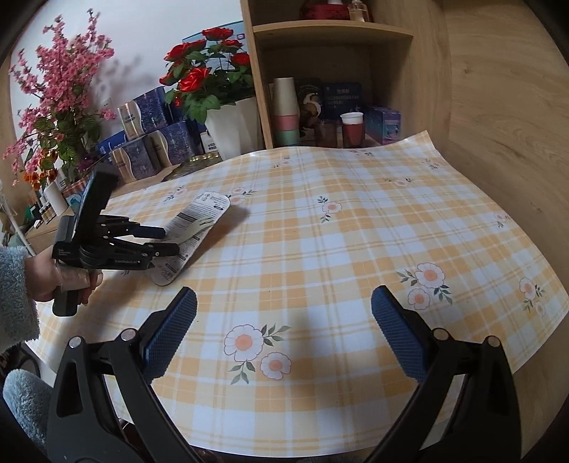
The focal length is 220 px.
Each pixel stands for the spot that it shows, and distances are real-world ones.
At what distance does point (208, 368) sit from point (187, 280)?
12.4 cm

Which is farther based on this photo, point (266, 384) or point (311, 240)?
point (311, 240)

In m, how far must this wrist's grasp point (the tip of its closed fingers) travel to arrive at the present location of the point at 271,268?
0.13

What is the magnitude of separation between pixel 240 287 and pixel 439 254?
0.811ft

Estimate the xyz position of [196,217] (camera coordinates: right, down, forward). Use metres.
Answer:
(-0.132, -0.016, 0.309)

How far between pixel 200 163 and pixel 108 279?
54.0cm

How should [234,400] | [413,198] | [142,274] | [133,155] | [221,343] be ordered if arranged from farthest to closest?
[133,155] > [413,198] > [142,274] > [221,343] > [234,400]

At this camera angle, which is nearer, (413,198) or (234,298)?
(234,298)

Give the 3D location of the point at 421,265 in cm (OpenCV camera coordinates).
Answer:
(16.0, 4.4, 22.0)

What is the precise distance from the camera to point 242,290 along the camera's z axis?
0.23 m

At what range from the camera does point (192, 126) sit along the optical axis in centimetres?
71.4

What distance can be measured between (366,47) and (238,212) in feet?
2.62

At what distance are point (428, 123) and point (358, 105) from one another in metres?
0.31

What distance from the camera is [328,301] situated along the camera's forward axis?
208 mm

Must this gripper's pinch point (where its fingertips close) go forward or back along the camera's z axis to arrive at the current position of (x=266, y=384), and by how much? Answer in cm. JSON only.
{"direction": "forward", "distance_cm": 2.0}

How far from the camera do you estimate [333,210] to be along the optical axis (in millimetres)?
328

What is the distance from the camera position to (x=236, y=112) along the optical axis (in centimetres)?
48.9

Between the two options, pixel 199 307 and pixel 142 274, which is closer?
pixel 199 307

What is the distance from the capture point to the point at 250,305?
0.708 feet

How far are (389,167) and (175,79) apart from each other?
1.869 ft

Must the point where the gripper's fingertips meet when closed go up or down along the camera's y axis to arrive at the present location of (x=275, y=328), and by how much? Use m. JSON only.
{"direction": "down", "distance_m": 0.058}

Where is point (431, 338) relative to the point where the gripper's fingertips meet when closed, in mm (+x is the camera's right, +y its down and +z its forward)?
(54, 5, -68)

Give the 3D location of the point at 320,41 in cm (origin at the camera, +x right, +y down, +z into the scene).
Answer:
(11.6, -60.5, 51.1)

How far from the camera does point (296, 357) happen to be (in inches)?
6.53

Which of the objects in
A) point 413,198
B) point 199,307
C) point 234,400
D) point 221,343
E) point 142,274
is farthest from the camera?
point 413,198

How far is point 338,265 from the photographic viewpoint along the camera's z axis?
0.24 m

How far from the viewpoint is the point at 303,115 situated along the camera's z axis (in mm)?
657
